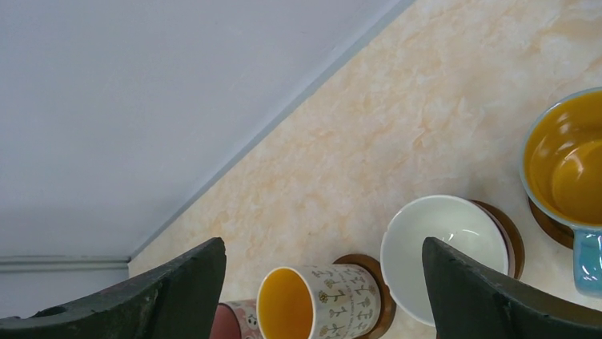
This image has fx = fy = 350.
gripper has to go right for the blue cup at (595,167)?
yep

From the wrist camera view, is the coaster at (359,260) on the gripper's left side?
nope

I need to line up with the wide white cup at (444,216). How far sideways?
4.4 inches to the right, more or less.

